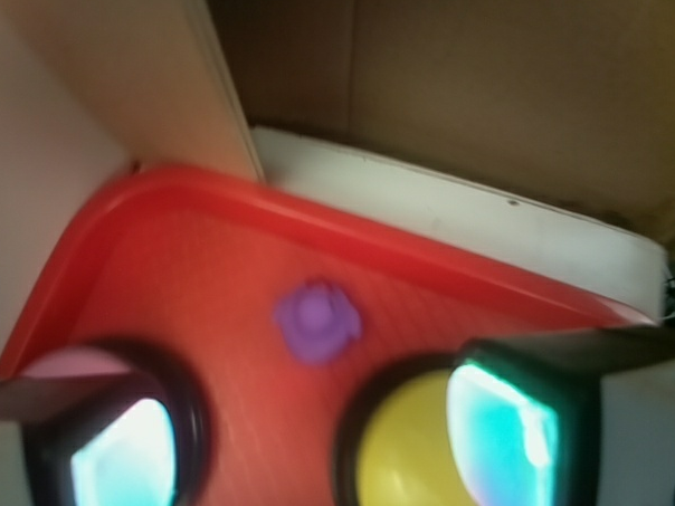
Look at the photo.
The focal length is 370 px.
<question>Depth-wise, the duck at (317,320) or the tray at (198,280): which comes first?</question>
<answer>The duck</answer>
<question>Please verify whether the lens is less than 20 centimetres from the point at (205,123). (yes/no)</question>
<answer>Yes</answer>
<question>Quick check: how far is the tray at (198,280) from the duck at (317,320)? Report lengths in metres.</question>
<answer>0.062 metres</answer>
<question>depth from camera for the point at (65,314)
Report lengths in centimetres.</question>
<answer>15.3 centimetres</answer>
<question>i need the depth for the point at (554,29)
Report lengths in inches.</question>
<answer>5.0 inches</answer>
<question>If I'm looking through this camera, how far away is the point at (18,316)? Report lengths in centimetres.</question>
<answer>14.7 centimetres</answer>
